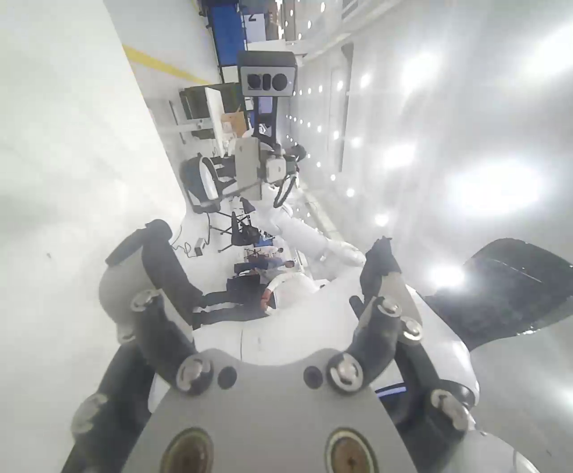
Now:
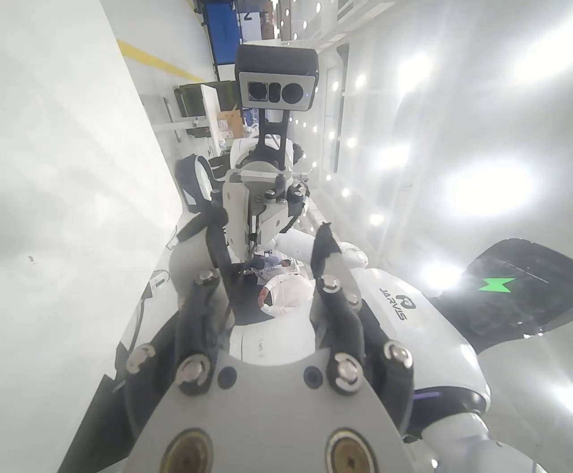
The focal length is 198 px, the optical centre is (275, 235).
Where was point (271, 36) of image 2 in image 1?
[275, 37]
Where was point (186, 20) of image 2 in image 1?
[191, 22]
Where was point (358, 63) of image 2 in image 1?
[363, 62]
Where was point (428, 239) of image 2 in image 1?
[433, 240]
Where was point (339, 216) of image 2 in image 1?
[345, 216]
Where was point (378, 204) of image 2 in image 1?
[384, 203]
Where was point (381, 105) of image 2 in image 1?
[385, 104]
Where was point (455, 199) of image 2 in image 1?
[462, 199]
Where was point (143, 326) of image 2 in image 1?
hidden
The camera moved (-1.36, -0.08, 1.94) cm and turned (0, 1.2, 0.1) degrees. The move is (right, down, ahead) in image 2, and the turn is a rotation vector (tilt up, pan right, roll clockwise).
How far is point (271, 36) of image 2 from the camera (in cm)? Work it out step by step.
Same point in image 1: (275, 37)
Lens distortion: small
With the camera's turn undone = (275, 37) rotated by (0, -1.2, -0.1) degrees = (271, 37)
Disparity in y = 37 − 36 = 1 px, too small to triangulate
Depth by eye ≈ 549.1 cm
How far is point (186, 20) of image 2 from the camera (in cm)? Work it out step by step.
Same point in image 1: (191, 22)
Lens distortion: small
With the camera's turn undone = (191, 22) rotated by (0, -1.2, -0.1) degrees = (186, 20)
Disparity in x = 186 − 186 = 0 px, too small to triangulate
Depth by eye ≈ 391.4 cm
